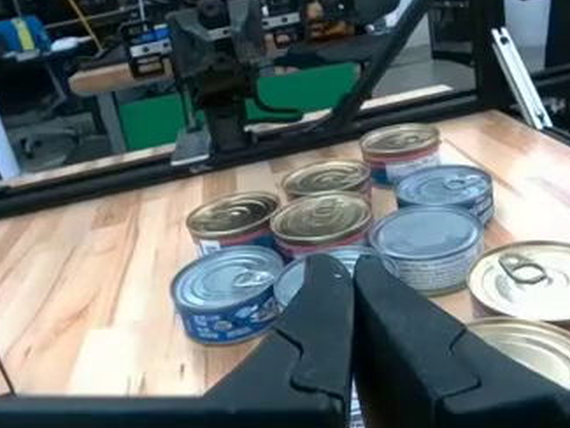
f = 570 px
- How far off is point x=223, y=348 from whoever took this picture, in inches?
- About 14 inches from the camera.
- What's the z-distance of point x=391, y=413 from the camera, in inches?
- 3 inches from the camera.
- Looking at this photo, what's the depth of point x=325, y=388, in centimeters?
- Roughly 6 centimeters.
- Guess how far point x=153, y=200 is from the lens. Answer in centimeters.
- Somewhere near 55 centimeters.
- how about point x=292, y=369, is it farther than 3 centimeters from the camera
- yes
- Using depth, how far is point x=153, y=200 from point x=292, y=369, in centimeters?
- I get 51 centimeters.
